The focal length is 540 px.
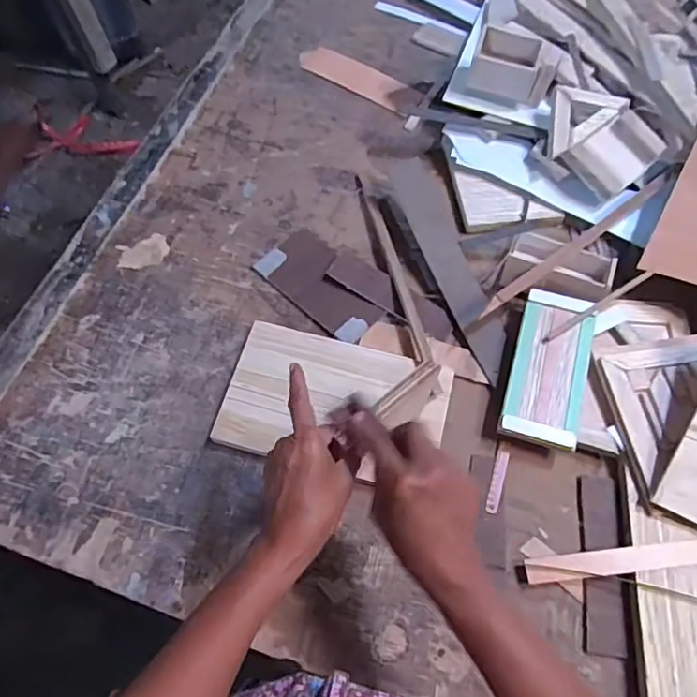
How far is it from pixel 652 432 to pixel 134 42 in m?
2.14

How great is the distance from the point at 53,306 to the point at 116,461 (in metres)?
0.23

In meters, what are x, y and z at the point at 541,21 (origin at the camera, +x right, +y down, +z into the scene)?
(0.272, -0.463, 0.768)

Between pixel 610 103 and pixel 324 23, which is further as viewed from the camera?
pixel 324 23

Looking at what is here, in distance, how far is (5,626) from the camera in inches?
48.05

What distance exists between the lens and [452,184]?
72.9 centimetres

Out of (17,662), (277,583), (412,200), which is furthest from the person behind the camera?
(17,662)

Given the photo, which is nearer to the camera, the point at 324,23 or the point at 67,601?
the point at 324,23

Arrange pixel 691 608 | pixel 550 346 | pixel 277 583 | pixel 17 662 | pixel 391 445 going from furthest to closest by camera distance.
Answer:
pixel 17 662, pixel 550 346, pixel 691 608, pixel 391 445, pixel 277 583

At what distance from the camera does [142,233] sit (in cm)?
70.5

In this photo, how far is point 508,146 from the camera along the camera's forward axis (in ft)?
2.36

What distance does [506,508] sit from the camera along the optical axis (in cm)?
55.6

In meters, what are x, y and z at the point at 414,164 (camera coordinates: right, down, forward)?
(0.083, -0.232, 0.685)

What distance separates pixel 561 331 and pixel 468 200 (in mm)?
218

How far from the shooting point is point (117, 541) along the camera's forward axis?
53.7 centimetres

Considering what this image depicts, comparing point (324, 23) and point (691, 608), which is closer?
point (691, 608)

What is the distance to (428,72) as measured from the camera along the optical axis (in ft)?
2.72

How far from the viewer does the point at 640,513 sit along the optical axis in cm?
53.7

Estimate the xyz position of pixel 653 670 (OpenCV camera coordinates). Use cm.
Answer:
(26.7, 28.2, 47.7)

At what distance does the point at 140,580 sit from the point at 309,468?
0.25m

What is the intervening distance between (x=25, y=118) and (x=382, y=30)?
1.54 metres

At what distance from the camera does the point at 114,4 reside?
1.82m

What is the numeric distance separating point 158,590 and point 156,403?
0.632ft
